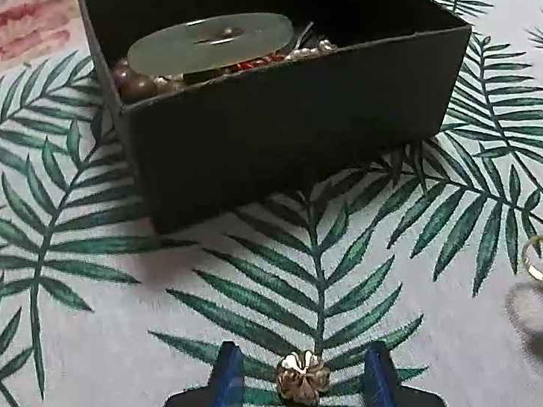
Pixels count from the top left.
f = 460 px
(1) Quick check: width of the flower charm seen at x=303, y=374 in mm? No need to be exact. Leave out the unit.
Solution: 15
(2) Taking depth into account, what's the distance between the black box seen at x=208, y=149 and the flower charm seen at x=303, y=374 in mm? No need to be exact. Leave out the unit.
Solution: 71
